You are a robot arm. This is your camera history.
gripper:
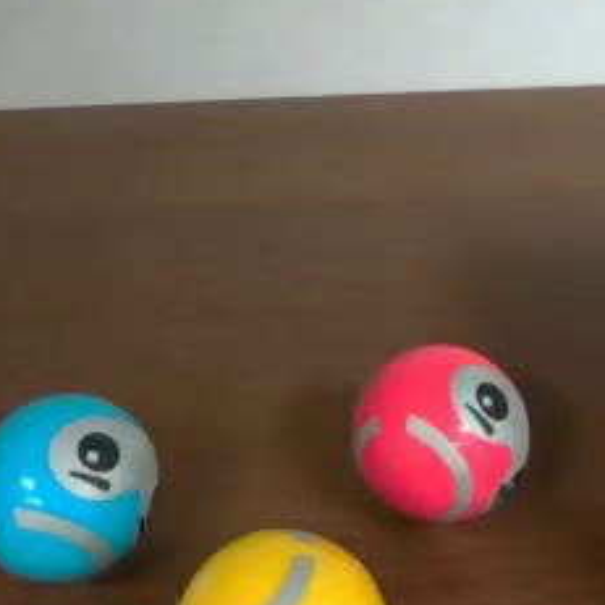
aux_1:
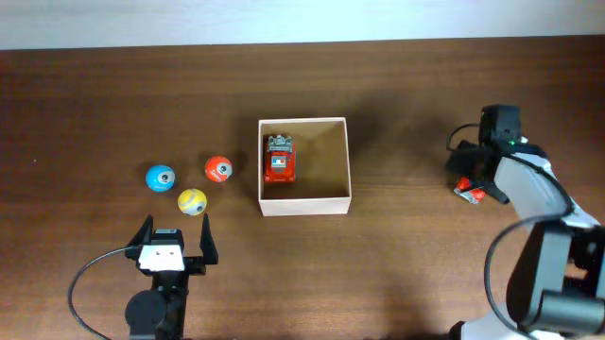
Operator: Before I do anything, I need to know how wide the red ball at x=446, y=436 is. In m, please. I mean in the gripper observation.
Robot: 0.054 m.
